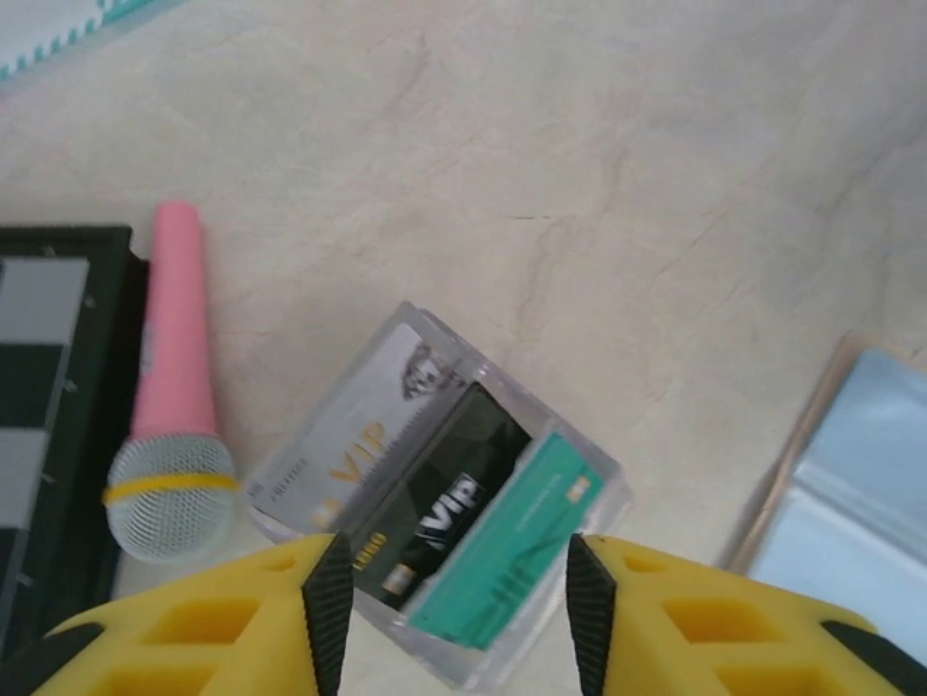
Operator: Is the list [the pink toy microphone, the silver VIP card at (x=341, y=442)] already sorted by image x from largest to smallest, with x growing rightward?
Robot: no
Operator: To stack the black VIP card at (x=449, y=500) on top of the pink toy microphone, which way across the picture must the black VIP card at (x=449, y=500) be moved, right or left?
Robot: left
